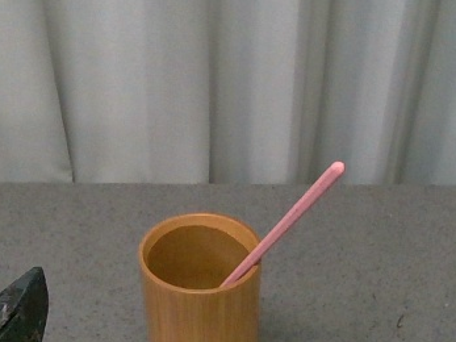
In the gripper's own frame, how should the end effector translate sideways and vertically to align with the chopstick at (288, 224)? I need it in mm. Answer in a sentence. The gripper should go 37 millimetres right and 111 millimetres down.
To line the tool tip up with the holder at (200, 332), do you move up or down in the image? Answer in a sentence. Move the hand down.
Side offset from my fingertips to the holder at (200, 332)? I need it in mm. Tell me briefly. For the holder at (200, 332): 14 millimetres left.
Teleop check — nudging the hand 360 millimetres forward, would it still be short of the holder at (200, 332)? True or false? false
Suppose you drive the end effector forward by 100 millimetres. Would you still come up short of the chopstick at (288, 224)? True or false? true
